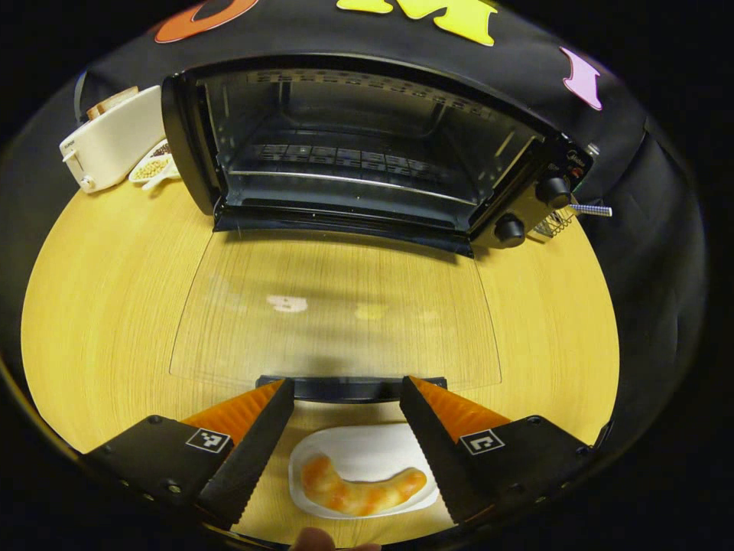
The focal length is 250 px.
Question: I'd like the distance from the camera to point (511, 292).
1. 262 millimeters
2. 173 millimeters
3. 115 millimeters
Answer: 1

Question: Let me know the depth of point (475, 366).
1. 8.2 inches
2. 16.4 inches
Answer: 1

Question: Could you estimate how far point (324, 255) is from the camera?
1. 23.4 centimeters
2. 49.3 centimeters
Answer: 1

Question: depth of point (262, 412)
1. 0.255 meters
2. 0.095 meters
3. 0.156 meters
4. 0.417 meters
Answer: 2

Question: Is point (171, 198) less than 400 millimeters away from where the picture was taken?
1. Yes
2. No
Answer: 1

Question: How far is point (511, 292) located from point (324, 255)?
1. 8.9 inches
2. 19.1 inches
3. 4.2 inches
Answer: 1

